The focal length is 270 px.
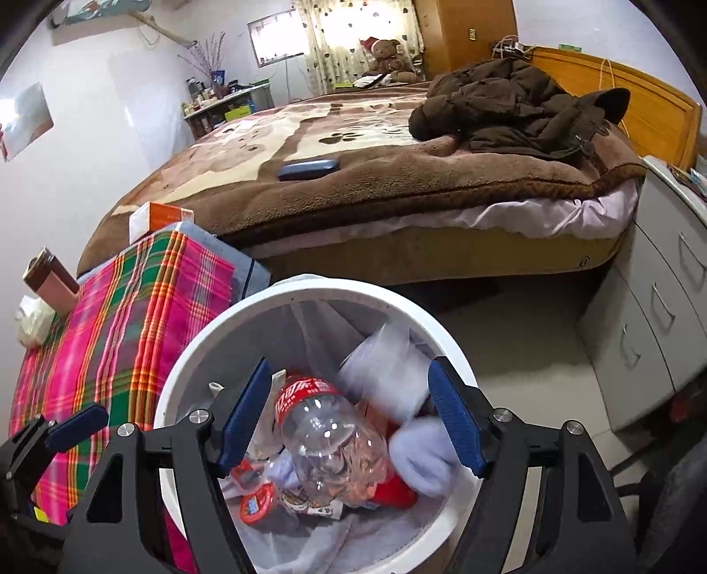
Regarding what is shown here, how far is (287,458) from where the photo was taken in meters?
0.195

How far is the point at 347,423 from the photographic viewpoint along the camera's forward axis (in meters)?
0.157

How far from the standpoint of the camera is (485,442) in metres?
0.065

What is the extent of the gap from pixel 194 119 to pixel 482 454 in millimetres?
2739

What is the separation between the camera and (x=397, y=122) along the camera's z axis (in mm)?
774

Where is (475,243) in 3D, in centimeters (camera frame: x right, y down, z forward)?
(24.1, -9.3, 46.6)

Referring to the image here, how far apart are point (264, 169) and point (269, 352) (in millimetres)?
545

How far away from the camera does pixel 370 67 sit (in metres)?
1.708

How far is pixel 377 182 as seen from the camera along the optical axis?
43.7 cm

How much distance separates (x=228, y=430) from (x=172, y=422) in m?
0.157

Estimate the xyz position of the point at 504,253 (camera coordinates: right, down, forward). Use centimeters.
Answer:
(31.1, -7.8, 47.0)

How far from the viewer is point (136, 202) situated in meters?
0.701

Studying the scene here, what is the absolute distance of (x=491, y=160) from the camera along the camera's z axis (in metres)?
0.421

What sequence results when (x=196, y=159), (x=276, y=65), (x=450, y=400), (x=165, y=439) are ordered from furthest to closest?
1. (x=276, y=65)
2. (x=196, y=159)
3. (x=450, y=400)
4. (x=165, y=439)

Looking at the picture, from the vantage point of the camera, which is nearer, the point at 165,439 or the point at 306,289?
the point at 165,439

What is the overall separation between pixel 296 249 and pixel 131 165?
177.2cm

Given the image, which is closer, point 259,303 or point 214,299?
point 259,303

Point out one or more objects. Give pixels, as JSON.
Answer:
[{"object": "tissue wad", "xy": [33, 320]}, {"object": "clear cola bottle", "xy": [327, 433]}, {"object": "brown cup", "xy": [49, 283]}]
